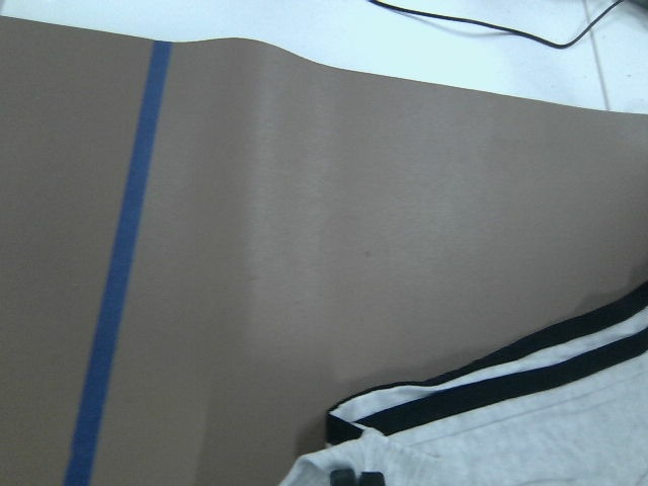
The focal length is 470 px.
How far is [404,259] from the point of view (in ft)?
0.851

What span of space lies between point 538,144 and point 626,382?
152mm

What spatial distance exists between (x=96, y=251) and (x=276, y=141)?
11.0 centimetres

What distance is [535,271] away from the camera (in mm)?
276

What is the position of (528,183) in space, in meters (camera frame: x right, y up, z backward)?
(0.128, 0.039, -0.296)

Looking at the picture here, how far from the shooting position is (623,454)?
0.804 ft

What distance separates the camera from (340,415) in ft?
0.696

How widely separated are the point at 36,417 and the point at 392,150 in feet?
0.730

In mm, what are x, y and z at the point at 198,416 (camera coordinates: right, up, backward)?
(-56, -76, -210)

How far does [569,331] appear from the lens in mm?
262

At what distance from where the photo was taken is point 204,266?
232 mm

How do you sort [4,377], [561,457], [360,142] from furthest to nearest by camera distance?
[360,142], [561,457], [4,377]

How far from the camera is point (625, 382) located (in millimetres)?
258

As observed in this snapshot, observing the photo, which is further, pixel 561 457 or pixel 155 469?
pixel 561 457

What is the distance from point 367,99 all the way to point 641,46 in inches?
10.87

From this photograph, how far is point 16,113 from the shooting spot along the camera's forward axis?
9.26 inches

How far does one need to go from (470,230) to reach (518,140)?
0.078m

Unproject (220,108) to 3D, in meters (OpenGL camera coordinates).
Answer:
(-0.058, 0.076, -0.262)

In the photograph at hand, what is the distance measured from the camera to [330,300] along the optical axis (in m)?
0.242

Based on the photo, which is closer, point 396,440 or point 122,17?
point 396,440

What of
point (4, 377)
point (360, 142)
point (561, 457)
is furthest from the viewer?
point (360, 142)

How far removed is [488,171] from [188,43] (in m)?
0.194

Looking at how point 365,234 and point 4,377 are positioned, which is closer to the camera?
point 4,377
